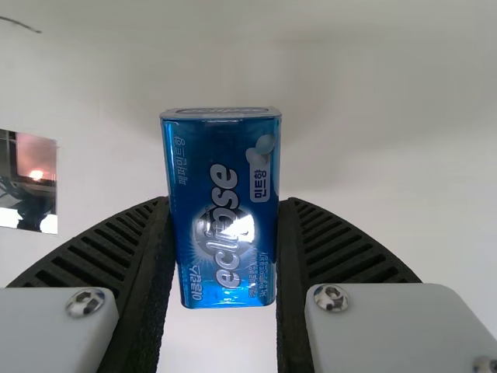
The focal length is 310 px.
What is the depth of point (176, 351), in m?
0.22
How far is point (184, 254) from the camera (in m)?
0.11
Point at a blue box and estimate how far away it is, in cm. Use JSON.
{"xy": [221, 151], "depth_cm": 9.6}
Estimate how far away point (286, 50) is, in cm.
16.3
